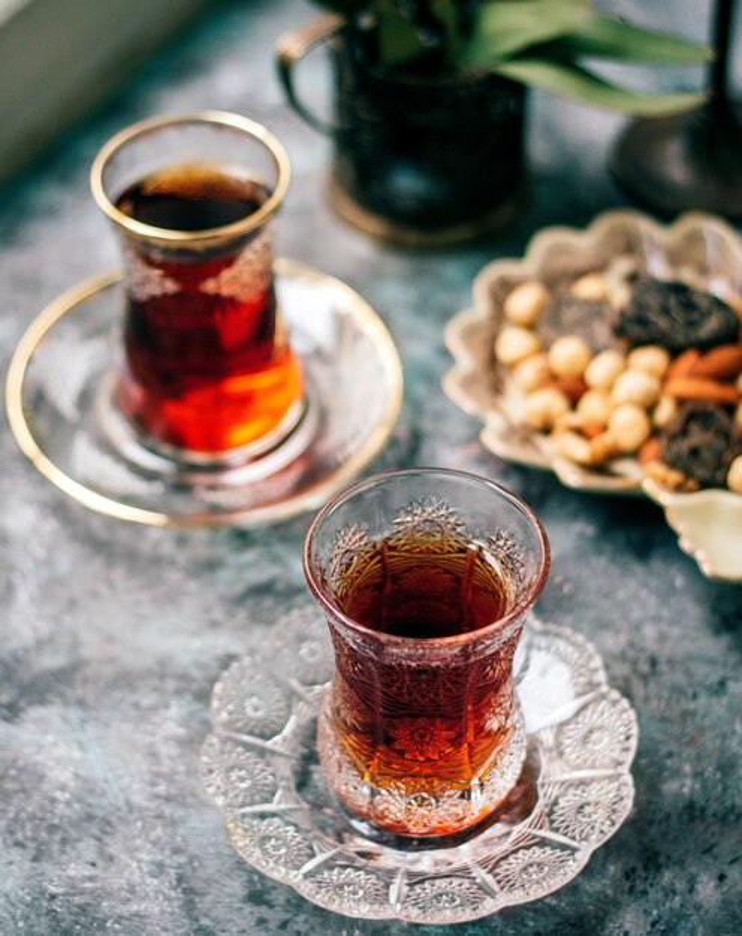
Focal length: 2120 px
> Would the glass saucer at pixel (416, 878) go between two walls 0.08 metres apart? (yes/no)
no
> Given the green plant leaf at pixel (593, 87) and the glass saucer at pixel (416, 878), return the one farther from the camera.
the green plant leaf
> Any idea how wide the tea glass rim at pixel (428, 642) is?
5.9 centimetres
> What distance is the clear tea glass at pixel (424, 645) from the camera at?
50.5 centimetres
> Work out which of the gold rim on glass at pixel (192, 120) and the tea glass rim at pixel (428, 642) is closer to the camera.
the tea glass rim
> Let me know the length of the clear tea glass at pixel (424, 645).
9.4 centimetres
